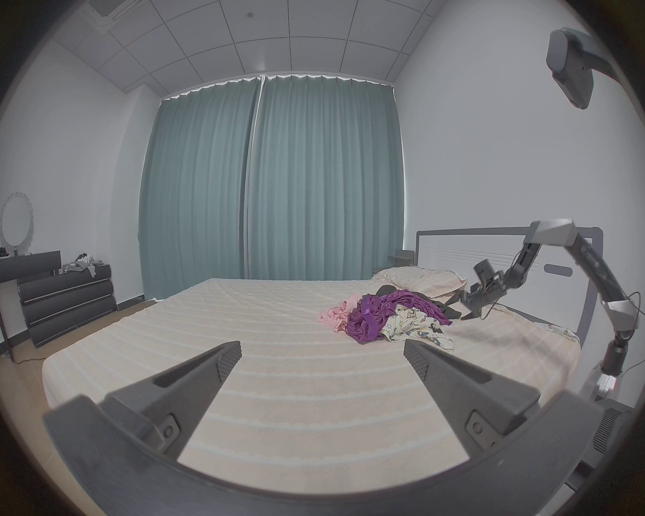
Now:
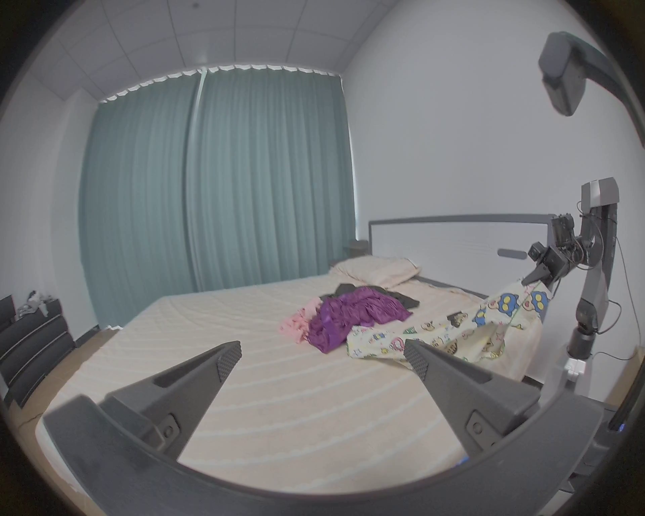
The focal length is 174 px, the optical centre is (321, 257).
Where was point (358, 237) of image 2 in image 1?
[405, 247]
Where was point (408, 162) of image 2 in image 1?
[459, 172]
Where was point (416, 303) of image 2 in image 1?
[457, 314]
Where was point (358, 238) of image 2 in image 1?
[404, 248]
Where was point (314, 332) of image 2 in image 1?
[353, 324]
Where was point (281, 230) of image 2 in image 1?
[329, 232]
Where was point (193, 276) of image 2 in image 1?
[242, 265]
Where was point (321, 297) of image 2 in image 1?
[363, 296]
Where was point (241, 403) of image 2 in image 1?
[272, 373]
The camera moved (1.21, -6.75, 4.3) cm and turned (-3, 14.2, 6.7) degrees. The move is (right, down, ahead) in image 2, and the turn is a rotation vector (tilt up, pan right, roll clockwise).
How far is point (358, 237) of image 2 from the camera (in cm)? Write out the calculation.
In image 1: (405, 247)
Lens distortion: small
Corrected for the turn = (405, 247) rotated by (3, -14.2, -6.7) degrees = (355, 232)
Parallax in y = 232 − 237 = -5 px, too small to triangulate
Depth ≈ 197.8 cm
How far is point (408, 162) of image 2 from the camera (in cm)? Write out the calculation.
In image 1: (459, 172)
Lens distortion: too large to triangulate
Depth ≈ 113.5 cm
